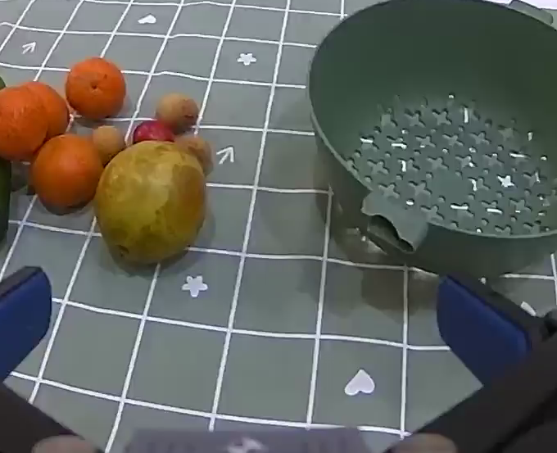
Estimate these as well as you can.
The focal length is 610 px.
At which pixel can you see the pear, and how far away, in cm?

(151, 202), 31.7 cm

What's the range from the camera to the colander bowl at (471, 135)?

41.7 cm.

